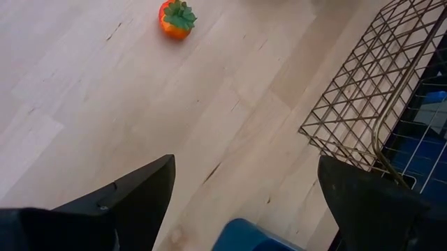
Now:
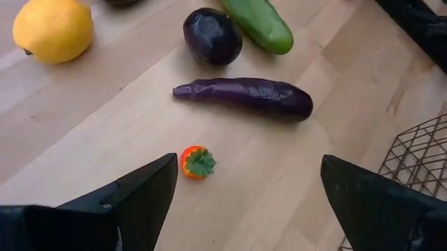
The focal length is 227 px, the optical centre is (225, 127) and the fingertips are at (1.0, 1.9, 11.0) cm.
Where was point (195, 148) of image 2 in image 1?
[173, 1]
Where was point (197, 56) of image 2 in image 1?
out of view
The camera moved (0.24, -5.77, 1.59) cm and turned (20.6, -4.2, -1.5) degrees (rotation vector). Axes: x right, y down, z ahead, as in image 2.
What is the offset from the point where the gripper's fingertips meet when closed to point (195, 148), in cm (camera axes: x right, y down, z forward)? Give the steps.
In image 1: (173, 1)
Lens distortion: small
With the camera's turn undone = (173, 1) rotated by (-20.6, 4.2, 1.5) degrees = (197, 93)
Parallax in y = 93 - 148 = -55 px
Pixels from centre = 93 - 127 = -34 px
Depth = (focal length * move down - pixels from centre * move ahead) / parallax = (227 * (-5.77) - (-34) * 1.59) / (-55) = (-1309.79 - (-54.06)) / (-55) = -1255.73 / (-55) = 22.8 cm
Right of the camera = (x - centre x) * depth / focal length = (195 - 225) * 22.8 / 227 = -3.0 cm
Down from the camera = (y - centre y) * depth / focal length = (148 - 127) * 22.8 / 227 = 2.1 cm
From the fingertips = (right, down, depth) - fingertips = (-3.0, 2.1, 22.8) - (1.0, 1.9, 11.0) = (-4.0, 0.2, 11.8) cm
Would closing now pinch that exact spot? no
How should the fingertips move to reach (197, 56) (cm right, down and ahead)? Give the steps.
In image 1: out of view, so can't triangulate
Depth ≈ 24.0 cm
Right of the camera = (x - centre x) * depth / focal length = (197 - 225) * 24.0 / 227 = -3.0 cm
Down from the camera = (y - centre y) * depth / focal length = (56 - 127) * 24.0 / 227 = -7.5 cm
From the fingertips = (right, down, depth) - fingertips = (-3.0, -7.5, 24.0) - (1.0, 1.9, 11.0) = (-4.0, -9.4, 13.0) cm
Would closing now pinch that exact spot? no
